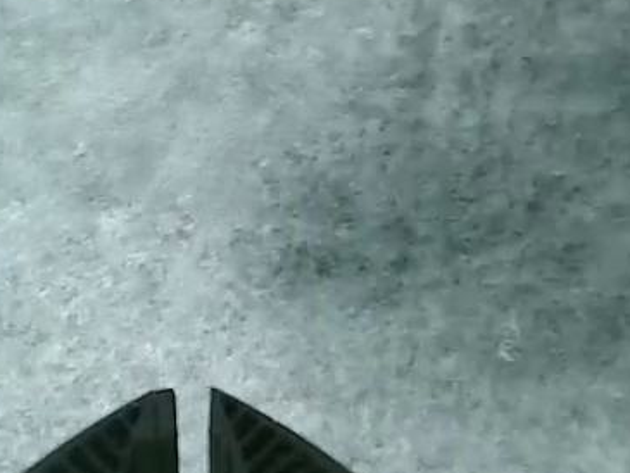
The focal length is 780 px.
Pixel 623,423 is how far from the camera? Close to 15.2 cm.
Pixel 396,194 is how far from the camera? Close to 14.9 cm.
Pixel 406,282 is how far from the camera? Close to 15.1 cm.
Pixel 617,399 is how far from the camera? Close to 15.1 cm.
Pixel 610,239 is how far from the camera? Close to 14.8 cm.
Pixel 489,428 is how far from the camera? Close to 15.3 cm.
